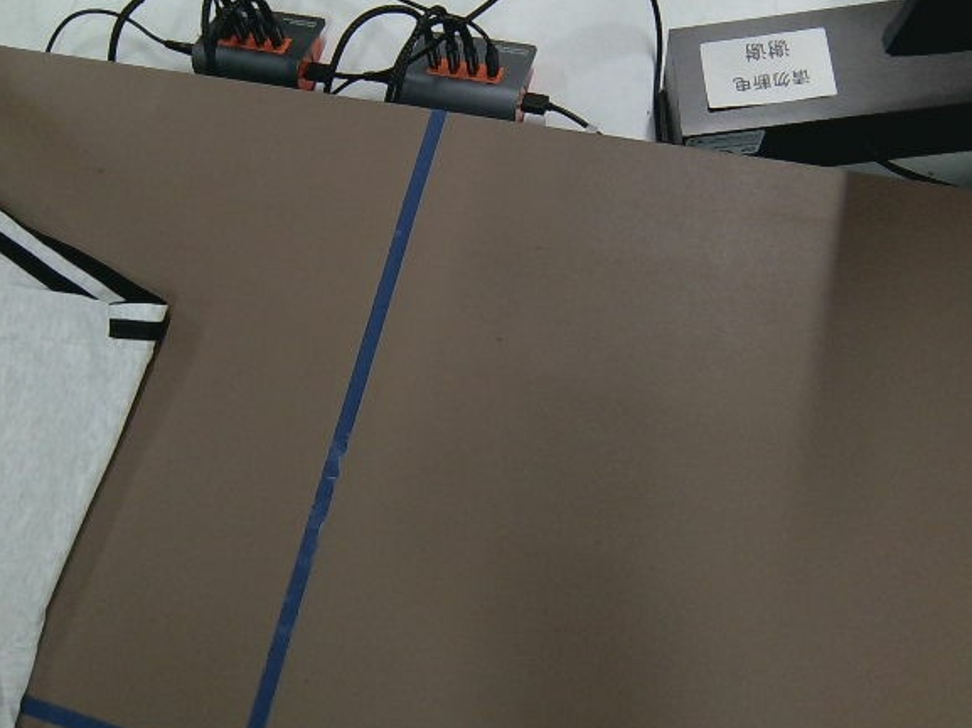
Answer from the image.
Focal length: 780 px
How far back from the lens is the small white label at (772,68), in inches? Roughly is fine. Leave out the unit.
20
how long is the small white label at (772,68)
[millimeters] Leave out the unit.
80
